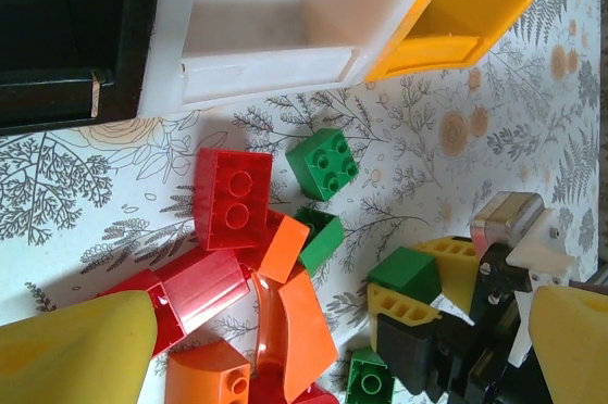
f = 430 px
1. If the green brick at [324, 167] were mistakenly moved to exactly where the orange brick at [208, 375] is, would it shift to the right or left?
Left.
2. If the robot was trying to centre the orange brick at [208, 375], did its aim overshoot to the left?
No.
